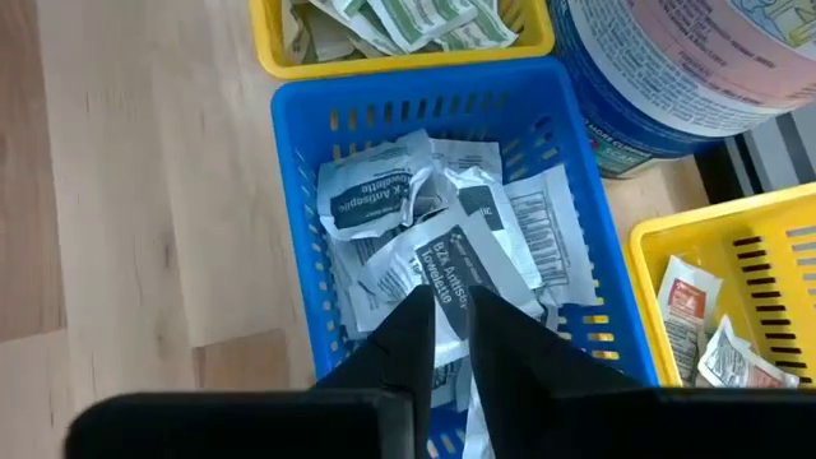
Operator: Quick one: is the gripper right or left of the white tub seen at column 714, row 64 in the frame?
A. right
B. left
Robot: B.
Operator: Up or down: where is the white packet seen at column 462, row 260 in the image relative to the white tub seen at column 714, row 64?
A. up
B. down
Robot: B.
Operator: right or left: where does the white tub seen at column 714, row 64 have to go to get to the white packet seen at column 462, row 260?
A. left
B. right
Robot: A.
